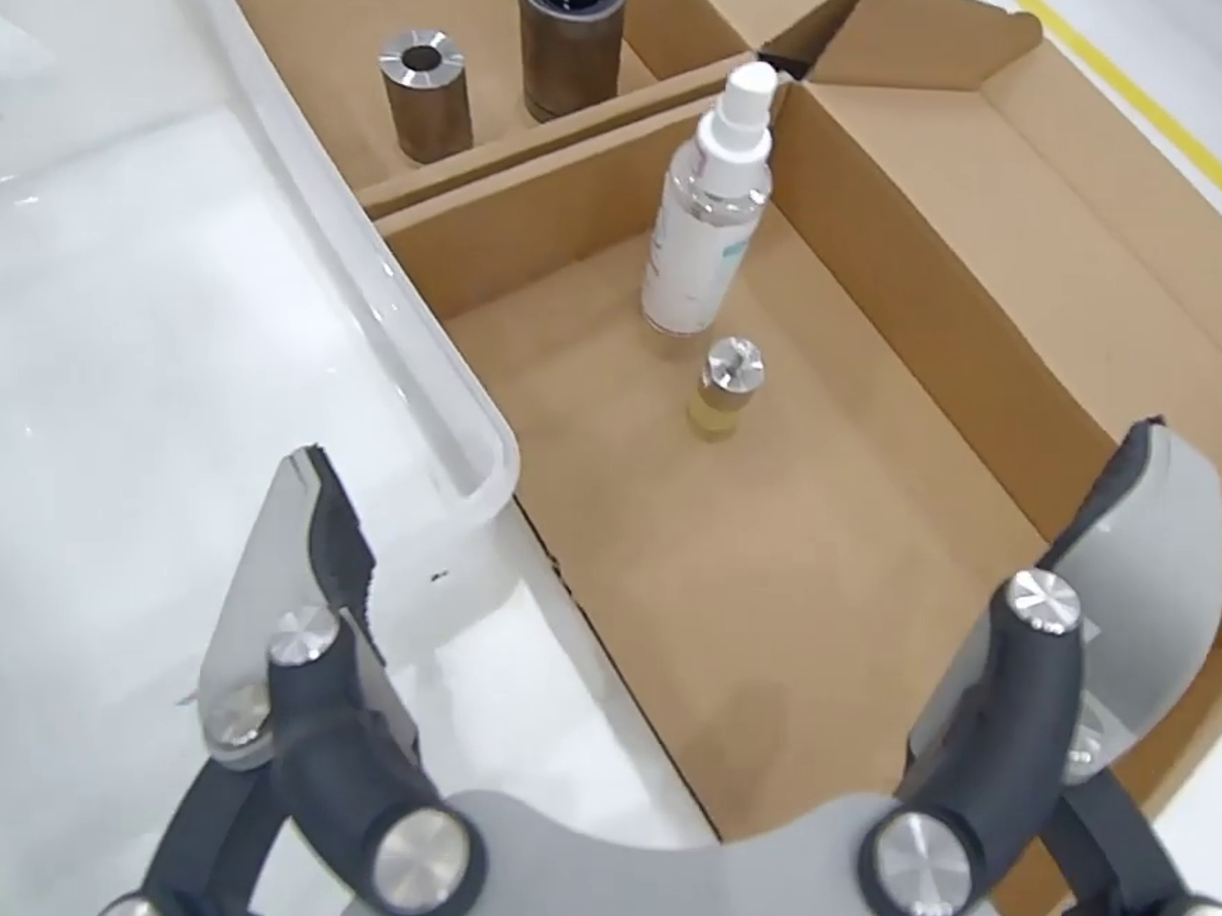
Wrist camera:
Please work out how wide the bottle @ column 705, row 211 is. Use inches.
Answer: The bottle @ column 705, row 211: about 1.6 in.
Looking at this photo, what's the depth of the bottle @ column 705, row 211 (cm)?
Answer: 25.3 cm from the camera.
